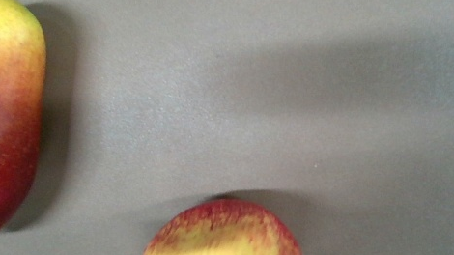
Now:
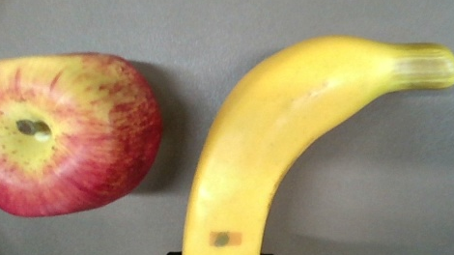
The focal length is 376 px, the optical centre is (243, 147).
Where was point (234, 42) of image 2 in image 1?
[357, 155]
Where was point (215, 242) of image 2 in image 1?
out of view
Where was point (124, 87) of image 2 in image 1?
[285, 251]
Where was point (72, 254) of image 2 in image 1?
out of view
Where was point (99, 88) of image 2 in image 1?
out of view
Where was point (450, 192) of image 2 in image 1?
out of view
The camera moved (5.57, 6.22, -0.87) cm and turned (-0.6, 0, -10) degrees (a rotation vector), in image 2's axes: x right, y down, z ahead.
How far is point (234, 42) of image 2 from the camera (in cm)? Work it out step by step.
In image 1: (357, 155)
Lens distortion: small
Corrected for the turn = (357, 155) rotated by (0.6, 0, 10) degrees = (354, 171)
Parallax in y = 171 - 42 = 129 px
Pixels from centre = 171 - 147 = 24 px
Depth = (focal length · move down - pixels from centre · move ahead) / parallax = (376 · 6.22 - 24 · (-0.87)) / 129 = (2338.72 - (-20.88)) / 129 = 2359.6 / 129 = 18.3 cm
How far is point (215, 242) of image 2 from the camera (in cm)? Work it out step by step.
In image 1: out of view, so can't triangulate
Depth by eye ≈ 14.1 cm
